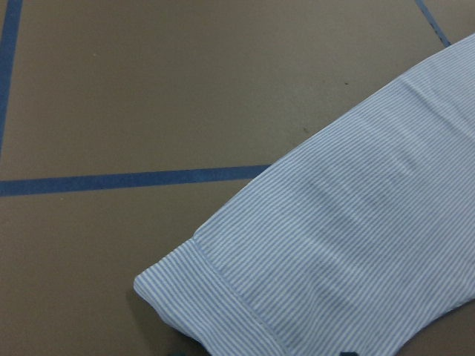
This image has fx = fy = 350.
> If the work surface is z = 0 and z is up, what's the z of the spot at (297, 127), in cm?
Roughly 0.0 cm
